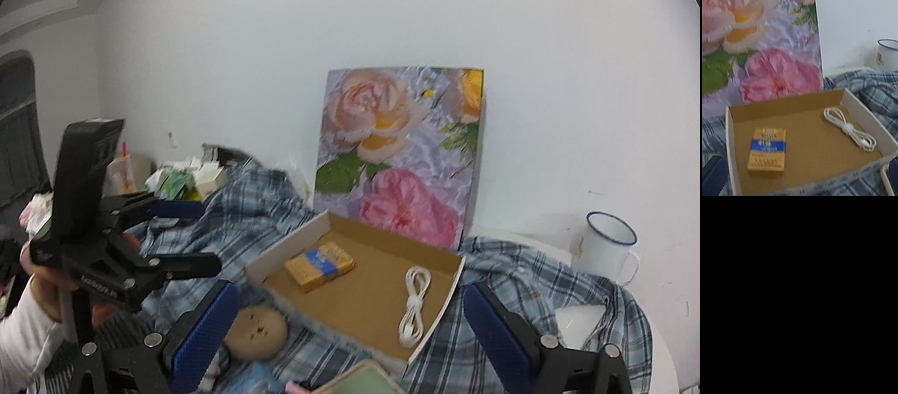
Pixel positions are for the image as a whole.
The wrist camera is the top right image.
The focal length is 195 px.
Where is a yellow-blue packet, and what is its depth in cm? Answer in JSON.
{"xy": [767, 149], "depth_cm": 28.1}
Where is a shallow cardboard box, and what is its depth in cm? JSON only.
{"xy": [809, 191], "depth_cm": 23.3}
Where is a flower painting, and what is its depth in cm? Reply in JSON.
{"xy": [751, 37], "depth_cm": 36.4}
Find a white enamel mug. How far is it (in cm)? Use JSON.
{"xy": [893, 56], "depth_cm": 51.1}
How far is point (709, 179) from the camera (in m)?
0.08
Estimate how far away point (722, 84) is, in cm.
36.6
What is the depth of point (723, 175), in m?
0.10
